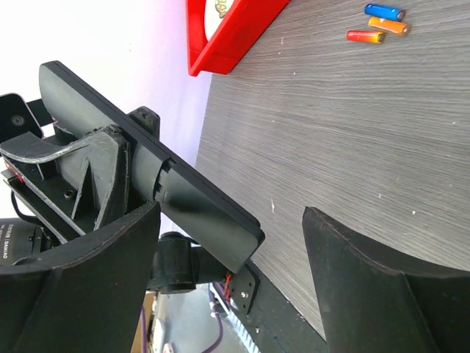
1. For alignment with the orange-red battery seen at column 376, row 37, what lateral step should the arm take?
138 mm right
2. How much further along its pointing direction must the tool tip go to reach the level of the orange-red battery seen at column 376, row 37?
199 mm
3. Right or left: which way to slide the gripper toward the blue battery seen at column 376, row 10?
Right
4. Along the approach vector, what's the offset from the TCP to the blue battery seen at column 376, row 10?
220 mm
